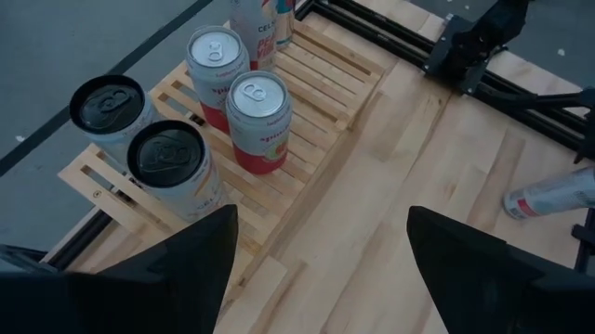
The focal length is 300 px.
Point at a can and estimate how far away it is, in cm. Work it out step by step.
Location: (258, 101)
Endpoints: (231, 126), (290, 118)
Span in the image = √((290 - 231)² + (126 - 118)²) = 60 px
Real span ≈ 5.7 cm
Depth = focal length · real span / span in the image = 300 · 5.7 / 60 = 28.5 cm
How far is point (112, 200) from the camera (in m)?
0.351
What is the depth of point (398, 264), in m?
0.514
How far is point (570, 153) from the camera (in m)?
0.637
